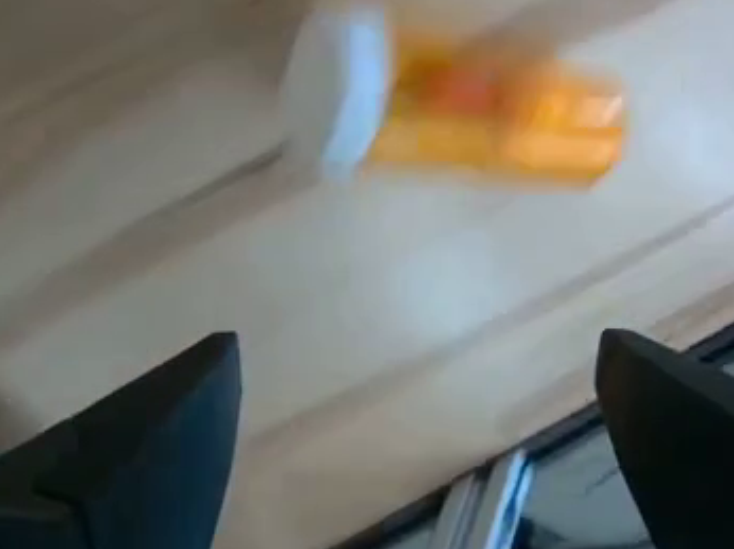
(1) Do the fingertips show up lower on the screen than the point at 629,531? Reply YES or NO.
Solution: NO
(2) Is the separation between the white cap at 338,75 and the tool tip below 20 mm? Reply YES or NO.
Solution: NO
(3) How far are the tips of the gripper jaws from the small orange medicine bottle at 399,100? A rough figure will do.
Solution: 44 mm
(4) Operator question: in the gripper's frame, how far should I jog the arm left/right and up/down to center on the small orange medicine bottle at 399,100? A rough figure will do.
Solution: 3 mm to the left, 38 mm up
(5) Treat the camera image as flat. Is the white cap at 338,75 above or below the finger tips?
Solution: above
